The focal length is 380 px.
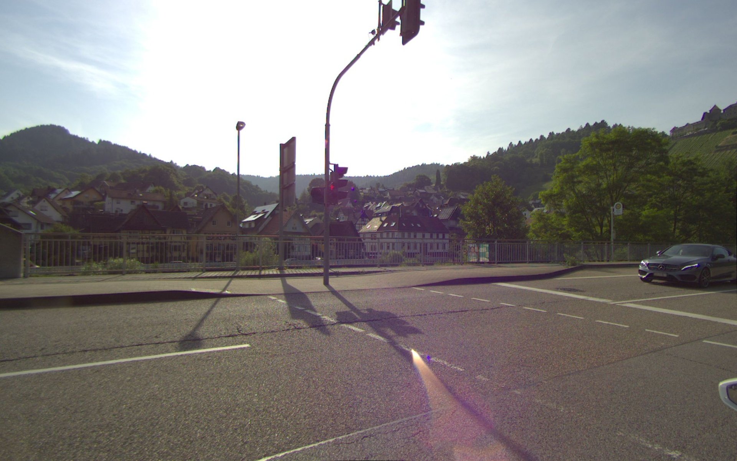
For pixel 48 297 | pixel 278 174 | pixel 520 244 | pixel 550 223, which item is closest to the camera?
pixel 48 297

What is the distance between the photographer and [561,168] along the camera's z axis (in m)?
31.4

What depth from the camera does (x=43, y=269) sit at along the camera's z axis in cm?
1053

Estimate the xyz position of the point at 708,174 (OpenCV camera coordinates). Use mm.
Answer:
(36969, -6181, 41477)

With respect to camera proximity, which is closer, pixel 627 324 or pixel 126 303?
pixel 627 324

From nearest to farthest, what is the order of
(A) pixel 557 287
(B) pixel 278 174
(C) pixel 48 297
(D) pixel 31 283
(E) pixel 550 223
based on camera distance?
(C) pixel 48 297 → (D) pixel 31 283 → (A) pixel 557 287 → (B) pixel 278 174 → (E) pixel 550 223

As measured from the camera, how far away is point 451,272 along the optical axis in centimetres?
1294

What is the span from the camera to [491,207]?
83.1ft

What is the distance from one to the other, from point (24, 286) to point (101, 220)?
7018 cm

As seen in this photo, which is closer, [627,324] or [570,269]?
[627,324]

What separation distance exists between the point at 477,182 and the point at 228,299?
22574mm

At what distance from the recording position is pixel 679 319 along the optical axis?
273 inches

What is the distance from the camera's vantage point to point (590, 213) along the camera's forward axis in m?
29.8

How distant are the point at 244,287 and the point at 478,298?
5.77m

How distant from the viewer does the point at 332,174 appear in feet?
37.4

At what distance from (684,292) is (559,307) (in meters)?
5.54

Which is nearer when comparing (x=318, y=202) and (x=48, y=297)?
(x=48, y=297)

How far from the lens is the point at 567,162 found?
31485 millimetres

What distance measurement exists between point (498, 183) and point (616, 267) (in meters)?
9.95

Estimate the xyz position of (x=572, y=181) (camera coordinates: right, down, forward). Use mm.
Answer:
(16415, -4033, 30754)

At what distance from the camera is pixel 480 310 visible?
744 centimetres

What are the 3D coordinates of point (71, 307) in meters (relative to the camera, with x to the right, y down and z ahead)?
(-5.53, 1.31, 6.97)

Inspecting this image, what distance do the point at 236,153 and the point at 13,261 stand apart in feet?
22.4
